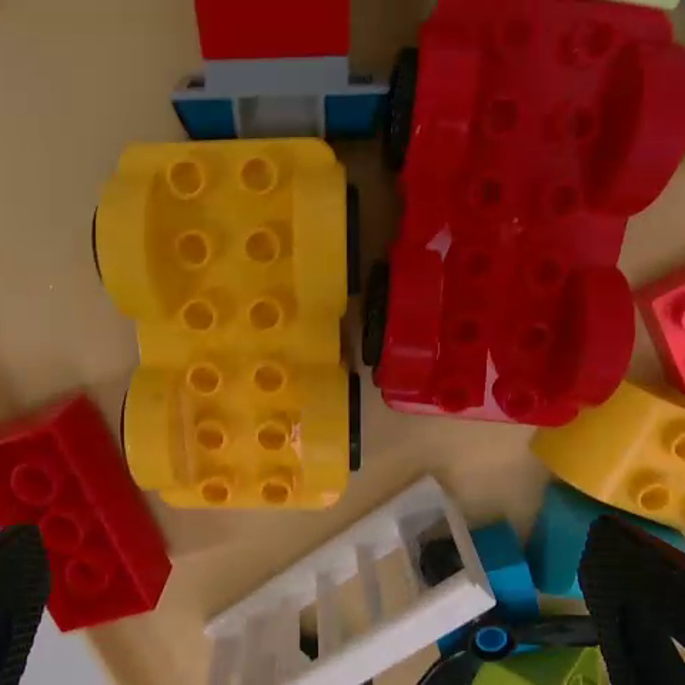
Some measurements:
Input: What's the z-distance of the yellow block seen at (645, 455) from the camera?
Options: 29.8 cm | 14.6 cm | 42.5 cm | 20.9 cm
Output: 14.6 cm
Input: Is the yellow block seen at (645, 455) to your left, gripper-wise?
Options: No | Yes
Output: No
